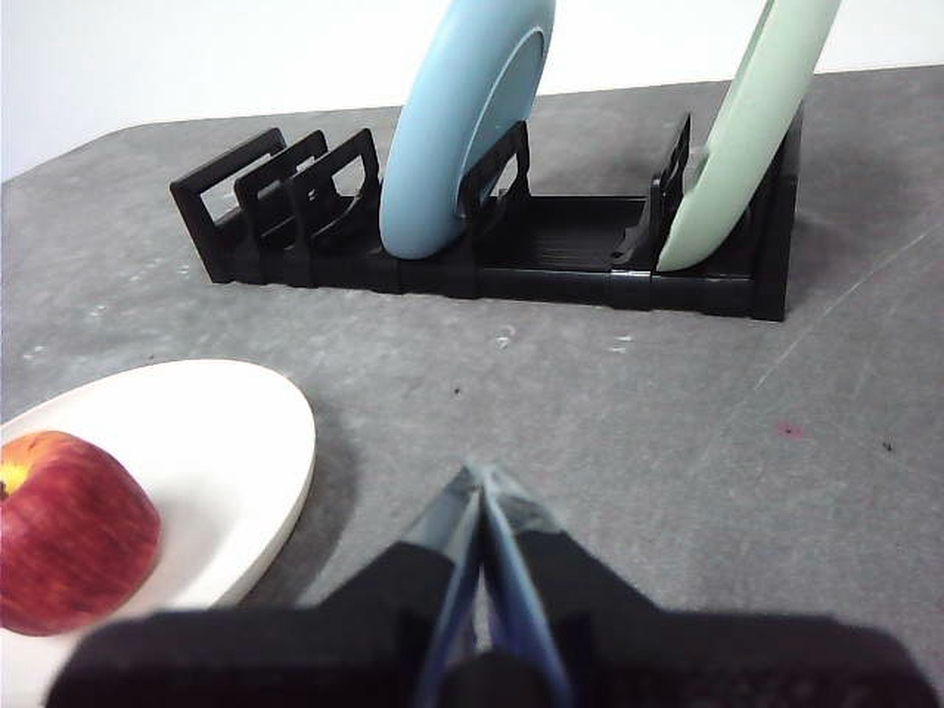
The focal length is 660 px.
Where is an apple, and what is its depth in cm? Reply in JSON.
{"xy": [80, 527], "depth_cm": 23.7}
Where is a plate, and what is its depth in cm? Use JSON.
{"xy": [211, 434], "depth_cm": 34.7}
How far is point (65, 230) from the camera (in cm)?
65.7
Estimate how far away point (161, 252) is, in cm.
56.9
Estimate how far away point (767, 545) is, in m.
0.24
